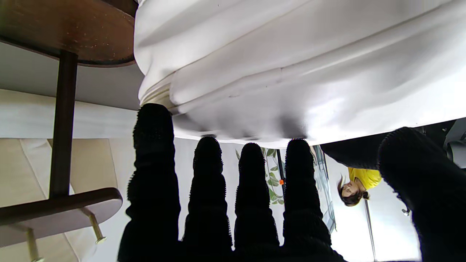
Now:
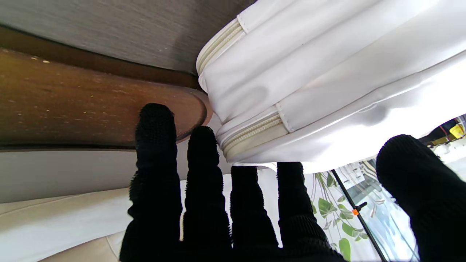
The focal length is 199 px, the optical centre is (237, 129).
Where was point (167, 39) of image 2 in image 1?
out of view
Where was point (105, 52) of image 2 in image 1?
out of view
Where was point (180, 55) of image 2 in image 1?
out of view
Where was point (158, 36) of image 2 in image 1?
out of view
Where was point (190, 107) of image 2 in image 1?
[125, 33]
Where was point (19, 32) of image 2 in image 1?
out of view
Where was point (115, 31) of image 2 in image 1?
out of view
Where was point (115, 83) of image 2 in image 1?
out of view
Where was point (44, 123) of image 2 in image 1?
out of view
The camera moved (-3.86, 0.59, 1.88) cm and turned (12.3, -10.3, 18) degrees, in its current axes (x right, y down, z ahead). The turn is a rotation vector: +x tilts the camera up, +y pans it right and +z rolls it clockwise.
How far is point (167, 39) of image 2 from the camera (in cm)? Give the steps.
Match in image 1: out of view, so can't triangulate
Depth ≈ 13.1 cm
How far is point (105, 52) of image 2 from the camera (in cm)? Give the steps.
Match in image 1: out of view, so can't triangulate
Depth ≈ 12.4 cm
